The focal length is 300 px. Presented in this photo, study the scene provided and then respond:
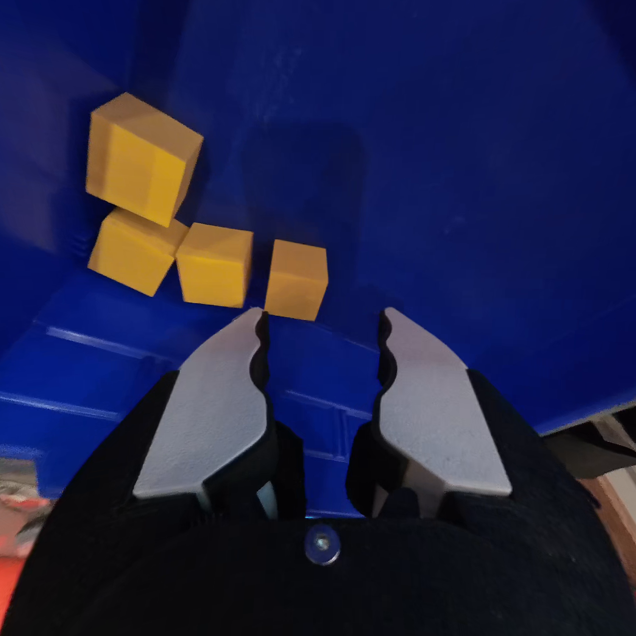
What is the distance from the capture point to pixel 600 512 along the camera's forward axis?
147.6 cm

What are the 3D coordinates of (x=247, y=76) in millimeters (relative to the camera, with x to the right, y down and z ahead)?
(-23, -78, 105)

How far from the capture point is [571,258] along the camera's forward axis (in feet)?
0.519

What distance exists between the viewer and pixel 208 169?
124mm

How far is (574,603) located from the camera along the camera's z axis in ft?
0.140

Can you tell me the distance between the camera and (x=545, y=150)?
0.121m

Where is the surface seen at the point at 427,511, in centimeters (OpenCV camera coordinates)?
(2.4, 4.2, 6.4)

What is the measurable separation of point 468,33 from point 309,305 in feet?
0.341

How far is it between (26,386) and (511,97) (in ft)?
0.622

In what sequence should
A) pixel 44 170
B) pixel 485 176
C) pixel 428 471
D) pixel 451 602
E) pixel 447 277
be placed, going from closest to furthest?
pixel 451 602 → pixel 428 471 → pixel 44 170 → pixel 485 176 → pixel 447 277

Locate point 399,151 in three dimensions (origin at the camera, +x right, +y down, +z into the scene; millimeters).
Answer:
(32, -64, 121)

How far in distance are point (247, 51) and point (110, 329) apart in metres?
0.109

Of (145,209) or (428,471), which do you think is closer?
(428,471)

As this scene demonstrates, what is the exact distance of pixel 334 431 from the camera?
0.503 feet

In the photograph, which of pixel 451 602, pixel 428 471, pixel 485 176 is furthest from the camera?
pixel 485 176

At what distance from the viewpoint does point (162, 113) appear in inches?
4.36

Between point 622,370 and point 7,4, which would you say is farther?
point 622,370

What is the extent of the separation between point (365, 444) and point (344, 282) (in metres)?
0.091

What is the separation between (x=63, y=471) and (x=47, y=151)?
0.091 m

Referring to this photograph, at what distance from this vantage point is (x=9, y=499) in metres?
0.511

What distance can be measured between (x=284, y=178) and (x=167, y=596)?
129mm

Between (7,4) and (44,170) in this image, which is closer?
(7,4)

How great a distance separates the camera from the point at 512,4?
9.3 cm
